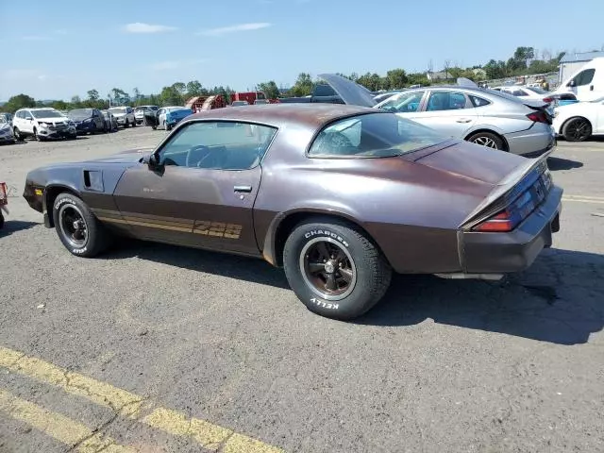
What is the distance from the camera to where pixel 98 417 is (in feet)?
8.49

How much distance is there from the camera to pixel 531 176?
10.9 ft

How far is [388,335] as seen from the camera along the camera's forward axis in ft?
10.6

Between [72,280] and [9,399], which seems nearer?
[9,399]

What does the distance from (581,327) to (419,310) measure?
1012mm

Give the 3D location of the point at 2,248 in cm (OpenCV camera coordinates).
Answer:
(-339, 25, 566)

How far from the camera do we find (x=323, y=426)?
2428 millimetres

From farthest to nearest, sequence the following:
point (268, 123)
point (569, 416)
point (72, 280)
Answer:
1. point (72, 280)
2. point (268, 123)
3. point (569, 416)

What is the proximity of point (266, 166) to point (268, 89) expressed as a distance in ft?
186

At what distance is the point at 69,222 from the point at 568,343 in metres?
4.63

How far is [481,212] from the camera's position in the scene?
9.35 ft

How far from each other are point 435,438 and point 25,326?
3.00m

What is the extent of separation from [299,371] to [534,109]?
23.8ft

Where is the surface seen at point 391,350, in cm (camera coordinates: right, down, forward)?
(54, 76, 306)

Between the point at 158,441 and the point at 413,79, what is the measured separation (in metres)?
61.8

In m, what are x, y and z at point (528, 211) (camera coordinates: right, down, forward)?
(1.39, -0.09, 3.09)

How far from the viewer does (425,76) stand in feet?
200

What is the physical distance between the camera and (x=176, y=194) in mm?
4062

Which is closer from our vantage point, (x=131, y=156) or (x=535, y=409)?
(x=535, y=409)

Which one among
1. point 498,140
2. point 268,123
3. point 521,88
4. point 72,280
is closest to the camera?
point 268,123

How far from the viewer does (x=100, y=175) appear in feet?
15.3

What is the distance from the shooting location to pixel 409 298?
12.2 ft

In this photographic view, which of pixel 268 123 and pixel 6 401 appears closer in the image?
pixel 6 401
